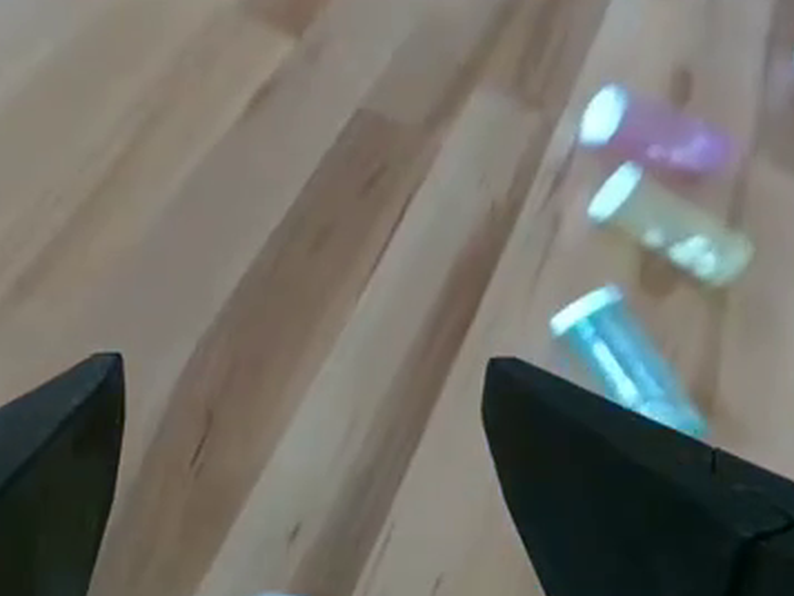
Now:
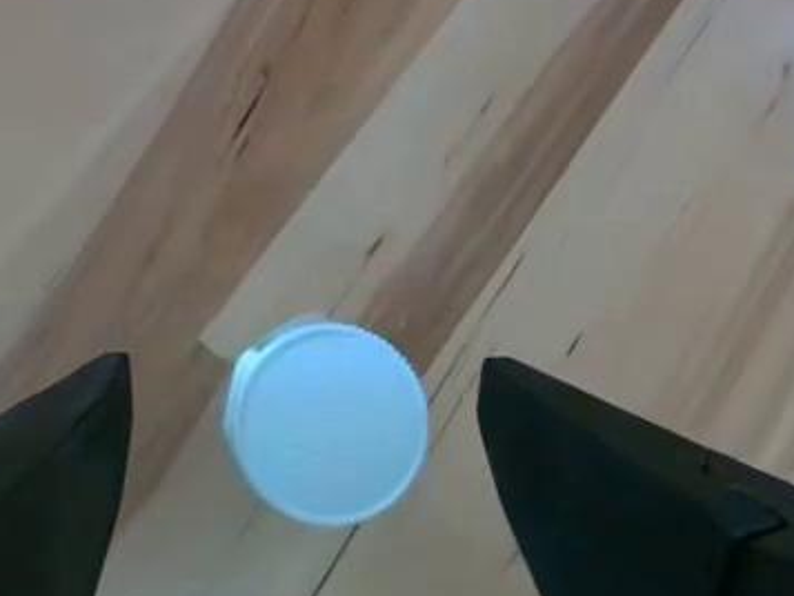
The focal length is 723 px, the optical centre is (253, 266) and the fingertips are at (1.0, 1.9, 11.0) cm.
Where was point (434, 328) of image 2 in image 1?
[341, 587]
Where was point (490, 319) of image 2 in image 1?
[378, 575]
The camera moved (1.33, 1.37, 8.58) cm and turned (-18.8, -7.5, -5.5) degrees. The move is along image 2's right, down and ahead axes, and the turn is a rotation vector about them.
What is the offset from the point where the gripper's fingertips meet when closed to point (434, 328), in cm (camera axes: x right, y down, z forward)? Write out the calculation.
In image 1: (341, 587)
Lens distortion: small
Corrected for the turn = (341, 587) rotated by (18.8, 7.5, 5.5) degrees = (409, 346)
Disparity in x = 409 - 434 = -25 px
Pixels from centre = 409 - 253 = 156 px
Depth = (focal length * move right - pixels from centre * move ahead) / disparity = (723 * 1.33 - 156 * 8.58) / (-25) = (961.59 - 1338.48) / (-25) = -376.89 / (-25) = 15.1 cm
Right of the camera = (x - centre x) * depth / focal length = (434 - 253) * 15.1 / 723 = 3.8 cm
Down from the camera = (y - centre y) * depth / focal length = (328 - 266) * 15.1 / 723 = 1.3 cm
From the fingertips = (right, down, depth) - fingertips = (3.8, 1.3, 15.1) - (1.0, 1.9, 11.0) = (2.8, -0.6, 4.1) cm
If I closed now, would that point be between the fingertips? no
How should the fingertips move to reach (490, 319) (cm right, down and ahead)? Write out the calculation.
In image 1: (378, 575)
Lens distortion: small
Corrected for the turn = (378, 575) rotated by (18.8, 7.5, 5.5) degrees = (446, 340)
Disparity in x = 446 - 490 = -44 px
Pixels from centre = 446 - 253 = 193 px
Depth = (focal length * move right - pixels from centre * move ahead) / disparity = (723 * 1.33 - 193 * 8.58) / (-44) = (961.59 - 1655.94) / (-44) = -694.35 / (-44) = 15.8 cm
Right of the camera = (x - centre x) * depth / focal length = (490 - 253) * 15.8 / 723 = 5.2 cm
Down from the camera = (y - centre y) * depth / focal length = (319 - 266) * 15.8 / 723 = 1.2 cm
From the fingertips = (right, down, depth) - fingertips = (5.2, 1.2, 15.8) - (1.0, 1.9, 11.0) = (4.2, -0.7, 4.8) cm
If I closed now, would that point be between the fingertips? no
